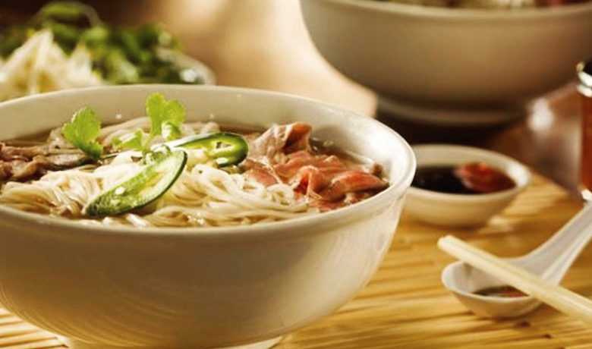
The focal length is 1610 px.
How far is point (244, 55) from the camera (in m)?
1.301
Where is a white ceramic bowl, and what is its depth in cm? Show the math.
Location: (462, 202)
Edge pixels: (406, 200), (529, 174)
Span in the image = sqrt((529 - 406)**2 + (200 - 174)**2) = 126 px
Real span ~ 7.2 cm
Distance = focal length * real span / span in the image = 1610 * 7.2 / 126 = 92.0 cm
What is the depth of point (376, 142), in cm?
78.6
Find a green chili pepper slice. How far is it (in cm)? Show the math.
Location: (140, 185)
Edge pixels: (87, 215), (187, 156)
Span in the image = sqrt((187 - 87)**2 + (215 - 156)**2) = 116 px
Real span ~ 5.1 cm
Distance = focal length * real span / span in the image = 1610 * 5.1 / 116 = 70.8 cm
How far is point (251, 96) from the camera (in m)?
0.819
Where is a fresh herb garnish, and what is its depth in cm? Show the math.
Location: (159, 122)
Edge pixels: (121, 148), (180, 102)
Span in the image = sqrt((180 - 121)**2 + (148 - 102)**2) = 75 px
Real span ~ 3.6 cm
Distance = focal length * real span / span in the image = 1610 * 3.6 / 75 = 77.3 cm
